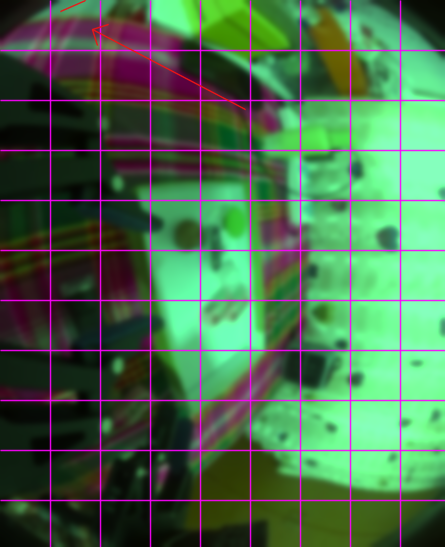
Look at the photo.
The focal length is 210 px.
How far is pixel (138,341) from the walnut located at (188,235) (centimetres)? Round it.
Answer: 12 cm
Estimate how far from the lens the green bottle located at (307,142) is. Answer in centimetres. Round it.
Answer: 24 cm
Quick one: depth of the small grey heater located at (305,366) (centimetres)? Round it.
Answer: 41 cm
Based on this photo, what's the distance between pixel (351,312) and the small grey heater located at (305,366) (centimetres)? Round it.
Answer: 22 cm
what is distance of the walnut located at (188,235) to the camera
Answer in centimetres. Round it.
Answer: 18 cm
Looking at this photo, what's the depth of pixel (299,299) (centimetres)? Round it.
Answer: 49 cm
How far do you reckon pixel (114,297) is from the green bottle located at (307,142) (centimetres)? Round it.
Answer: 31 cm
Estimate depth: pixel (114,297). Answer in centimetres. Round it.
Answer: 16 cm
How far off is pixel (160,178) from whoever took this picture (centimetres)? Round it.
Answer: 18 cm
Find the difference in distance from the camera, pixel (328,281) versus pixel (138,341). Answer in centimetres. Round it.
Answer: 42 cm
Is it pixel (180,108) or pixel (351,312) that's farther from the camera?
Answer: Pixel (351,312)
